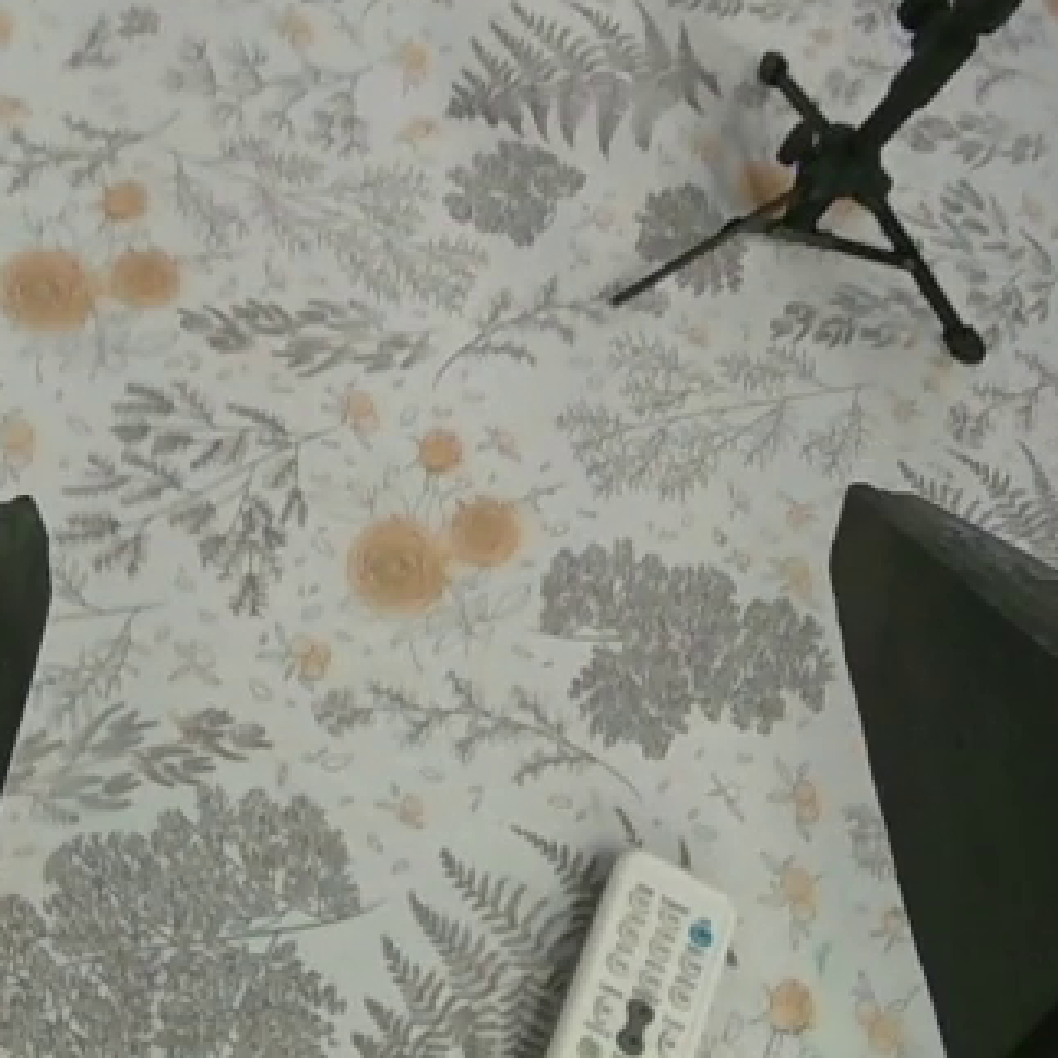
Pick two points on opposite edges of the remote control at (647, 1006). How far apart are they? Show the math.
Actual span ≈ 4.9 cm
Edge pixels: (574, 980), (703, 1027)
Span in pixels = √((703 - 574)² + (1027 - 980)²) = 137 px
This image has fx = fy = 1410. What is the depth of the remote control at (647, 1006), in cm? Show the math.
Depth = focal length × actual span / span in pixels = 1410 × 4.9 / 137 = 50.4 cm
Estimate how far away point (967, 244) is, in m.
0.737
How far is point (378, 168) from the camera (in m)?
0.654
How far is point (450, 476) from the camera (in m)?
0.589
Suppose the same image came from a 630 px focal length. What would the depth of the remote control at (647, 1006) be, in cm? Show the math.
Depth = focal length × actual span / span in pixels = 630 × 4.9 / 137 = 22.5 cm
